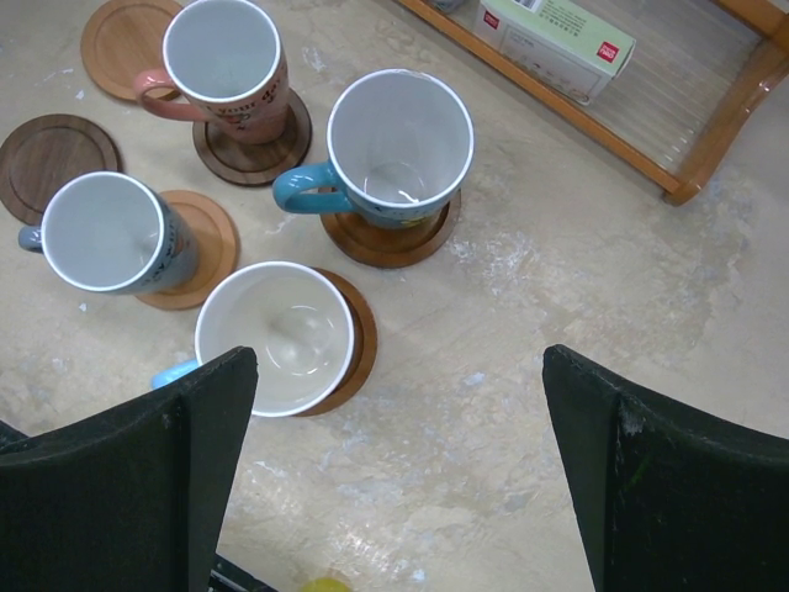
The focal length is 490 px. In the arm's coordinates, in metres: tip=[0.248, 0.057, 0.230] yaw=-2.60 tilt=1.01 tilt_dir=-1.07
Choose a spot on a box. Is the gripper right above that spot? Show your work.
Box: at (565, 46)
Where the gripper would land: (383, 358)
Offset right in the image ≈ 0.128 m
Offset up in the image ≈ 0.218 m
Image right, in the arm's axes = (cos(yaw), sin(yaw)) = (cos(-2.60), sin(-2.60)) = (-0.857, -0.516)
Image up, in the arm's axes = (-sin(yaw), cos(yaw)) = (0.516, -0.857)
Move = offset right * image right + offset up * image up = 0.128 * (-0.857, -0.516) + 0.218 * (0.516, -0.857) = (0.003, -0.253) m
Target = tip + move = (0.248, 0.057) + (0.003, -0.253) = (0.251, -0.196) m
Length of the move = sqrt(0.003^2 + (-0.253)^2) = 0.253 m
Lined up (within 0.02 m)? 0.253 >= 0.02, so no
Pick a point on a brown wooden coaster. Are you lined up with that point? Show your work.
Brown wooden coaster: at (53, 148)
Where the gripper would land: (383, 358)
Offset right in the image ≈ -0.247 m
Offset up in the image ≈ 0.158 m
Image right, in the arm's axes = (cos(yaw), sin(yaw)) = (cos(-2.60), sin(-2.60)) = (-0.857, -0.516)
Image up, in the arm's axes = (-sin(yaw), cos(yaw)) = (0.516, -0.857)
Move = offset right * image right + offset up * image up = -0.247 * (-0.857, -0.516) + 0.158 * (0.516, -0.857) = (0.293, -0.008) m
Target = tip + move = (0.248, 0.057) + (0.293, -0.008) = (0.541, 0.049) m
Length of the move = sqrt(0.293^2 + (-0.008)^2) = 0.293 m
Lined up (within 0.02 m)? 0.293 >= 0.02, so no
